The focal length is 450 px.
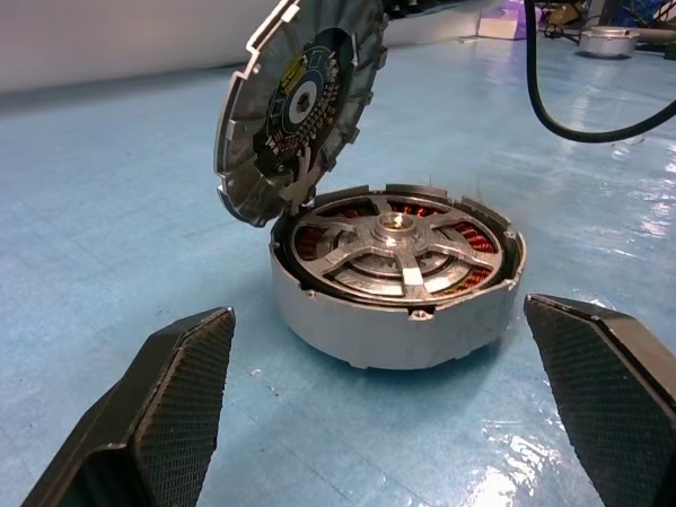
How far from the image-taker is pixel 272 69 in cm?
13.0

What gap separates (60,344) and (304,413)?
9.6 centimetres

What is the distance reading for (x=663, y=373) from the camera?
0.218 feet

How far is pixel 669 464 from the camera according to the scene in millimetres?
62

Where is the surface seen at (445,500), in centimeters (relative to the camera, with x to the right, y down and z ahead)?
(2.8, 6.5, 11.5)

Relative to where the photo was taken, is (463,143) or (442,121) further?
(442,121)

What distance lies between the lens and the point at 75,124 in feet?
1.30

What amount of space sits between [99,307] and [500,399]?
157 mm

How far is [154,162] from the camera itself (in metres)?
0.32

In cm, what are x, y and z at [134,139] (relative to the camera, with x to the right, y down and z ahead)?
(-16.9, -9.5, 36.7)

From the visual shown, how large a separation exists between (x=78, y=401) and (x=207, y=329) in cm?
8.5

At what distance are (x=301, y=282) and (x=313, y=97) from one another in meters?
0.07

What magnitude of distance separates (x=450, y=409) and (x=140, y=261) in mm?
154

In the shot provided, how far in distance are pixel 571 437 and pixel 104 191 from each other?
28.3 centimetres

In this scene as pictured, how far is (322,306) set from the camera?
13.8 cm

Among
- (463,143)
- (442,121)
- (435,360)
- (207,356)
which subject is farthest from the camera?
(442,121)

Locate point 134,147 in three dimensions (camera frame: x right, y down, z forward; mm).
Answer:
(-161, -84, 351)

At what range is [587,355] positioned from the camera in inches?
3.15

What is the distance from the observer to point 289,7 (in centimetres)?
12.0

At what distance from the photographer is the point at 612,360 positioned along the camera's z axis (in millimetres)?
73

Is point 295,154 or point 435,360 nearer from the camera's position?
point 435,360

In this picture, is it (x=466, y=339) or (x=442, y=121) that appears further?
(x=442, y=121)

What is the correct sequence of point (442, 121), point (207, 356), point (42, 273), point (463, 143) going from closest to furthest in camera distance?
point (207, 356) → point (42, 273) → point (463, 143) → point (442, 121)
